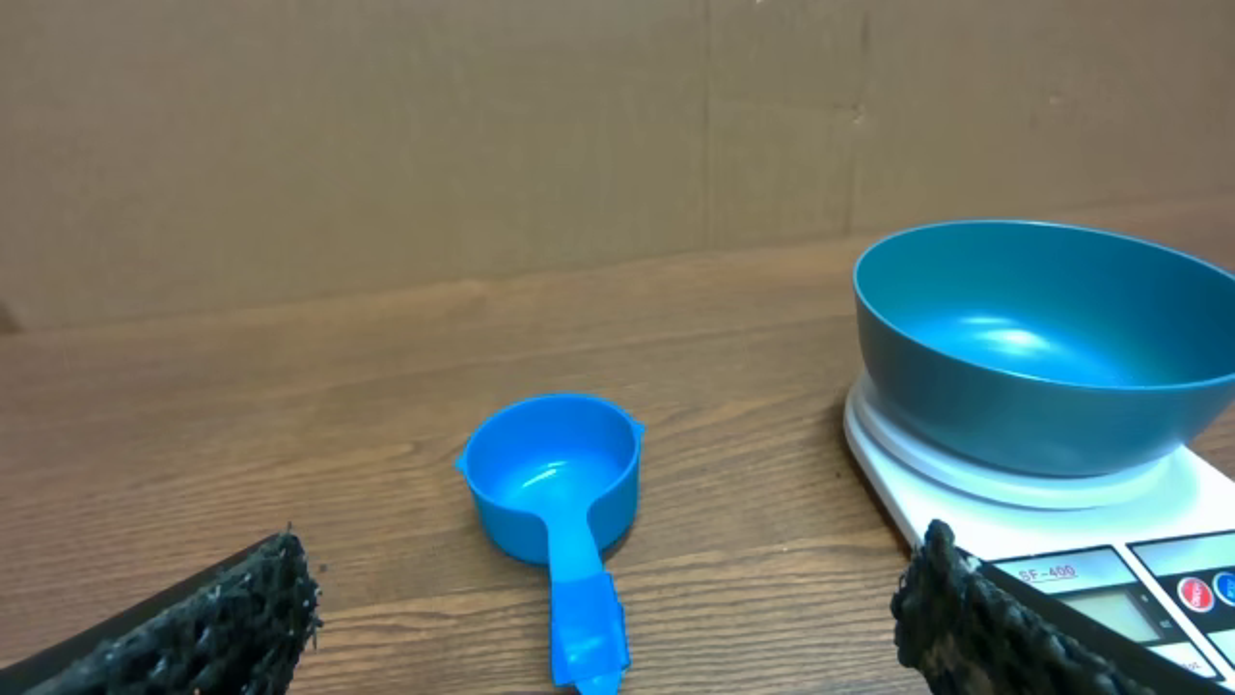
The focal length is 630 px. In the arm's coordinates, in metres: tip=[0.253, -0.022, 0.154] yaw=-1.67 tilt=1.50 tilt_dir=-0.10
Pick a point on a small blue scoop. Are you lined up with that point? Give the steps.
Small blue scoop: pixel (550, 454)
Where the gripper would land if lowered straight down: below the image
Offset right in the image: about -0.047 m
Offset up in the image: about 0.209 m
Image right, in the arm's axes = (cos(yaw), sin(yaw)) = (cos(-1.67), sin(-1.67)) = (-0.099, -0.995)
Image up, in the arm's axes = (-sin(yaw), cos(yaw)) = (0.995, -0.099)
Move = offset right * image right + offset up * image up = -0.047 * (-0.099, -0.995) + 0.209 * (0.995, -0.099) = (0.213, 0.026) m
Goal = tip + move = (0.253, -0.022) + (0.213, 0.026) = (0.466, 0.004) m
Distance to move = sqrt(0.213^2 + 0.026^2) = 0.215 m
Lined up (within 0.02 m)? 0.215 >= 0.02, so no
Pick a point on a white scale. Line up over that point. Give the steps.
White scale: pixel (1116, 539)
Where the gripper would land if lowered straight down: below the image
Offset right in the image: about 0.203 m
Offset up in the image: about 0.121 m
Image right, in the arm's axes = (cos(yaw), sin(yaw)) = (cos(-1.67), sin(-1.67)) = (-0.099, -0.995)
Image up, in the arm's axes = (-sin(yaw), cos(yaw)) = (0.995, -0.099)
Move = offset right * image right + offset up * image up = 0.203 * (-0.099, -0.995) + 0.121 * (0.995, -0.099) = (0.100, -0.214) m
Goal = tip + move = (0.253, -0.022) + (0.100, -0.214) = (0.353, -0.236) m
Distance to move = sqrt(0.100^2 + (-0.214)^2) = 0.236 m
Lined up before moving (within 0.02 m)? 0.236 >= 0.02, so no
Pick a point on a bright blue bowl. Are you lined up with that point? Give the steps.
Bright blue bowl: pixel (1048, 329)
Where the gripper would land if lowered straight down: below the image
Offset right in the image: about 0.241 m
Offset up in the image: about 0.250 m
Image right, in the arm's axes = (cos(yaw), sin(yaw)) = (cos(-1.67), sin(-1.67)) = (-0.099, -0.995)
Image up, in the arm's axes = (-sin(yaw), cos(yaw)) = (0.995, -0.099)
Move = offset right * image right + offset up * image up = 0.241 * (-0.099, -0.995) + 0.250 * (0.995, -0.099) = (0.225, -0.265) m
Goal = tip + move = (0.253, -0.022) + (0.225, -0.265) = (0.478, -0.287) m
Distance to move = sqrt(0.225^2 + (-0.265)^2) = 0.348 m
Lined up (within 0.02 m)? 0.348 >= 0.02, so no
